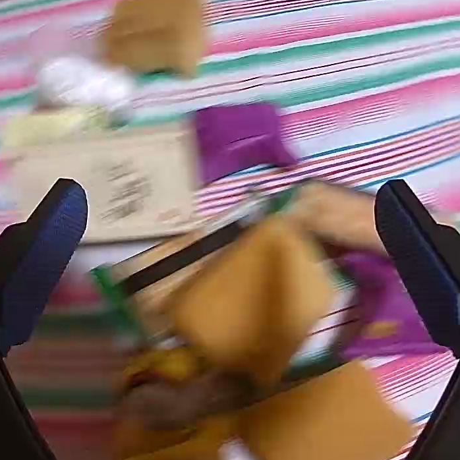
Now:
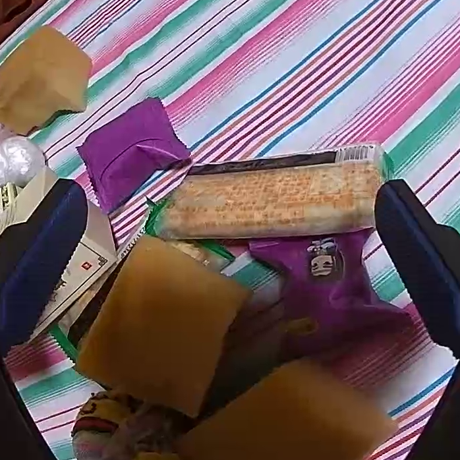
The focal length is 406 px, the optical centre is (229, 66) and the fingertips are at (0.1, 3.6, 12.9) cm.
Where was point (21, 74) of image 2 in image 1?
[160, 19]
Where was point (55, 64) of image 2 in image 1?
[189, 27]
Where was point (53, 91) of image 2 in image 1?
[177, 50]
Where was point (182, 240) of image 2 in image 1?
[307, 232]
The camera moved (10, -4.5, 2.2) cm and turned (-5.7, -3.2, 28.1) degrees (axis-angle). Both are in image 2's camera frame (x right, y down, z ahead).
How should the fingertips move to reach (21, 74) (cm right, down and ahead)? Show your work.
In image 1: (160, 19)
Lens distortion: too large to triangulate
Depth by eye ≈ 27.1 cm
Right of the camera ≈ -15.4 cm
Down from the camera ≈ 0.6 cm
Offset = (right, down, depth) − fingertips = (-15.4, 0.6, 27.1) − (0.1, 3.6, 12.9) = (-15.5, -3.0, 14.2) cm
Between the fingers? no
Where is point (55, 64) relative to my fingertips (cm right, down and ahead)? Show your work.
In image 1: (189, 27)
Lens distortion: too large to triangulate
Depth by eye ≈ 27.6 cm
Right of the camera ≈ -12.7 cm
Down from the camera ≈ -0.2 cm
Offset = (right, down, depth) − fingertips = (-12.7, -0.2, 27.6) − (0.1, 3.6, 12.9) = (-12.8, -3.8, 14.7) cm
Between the fingers? no
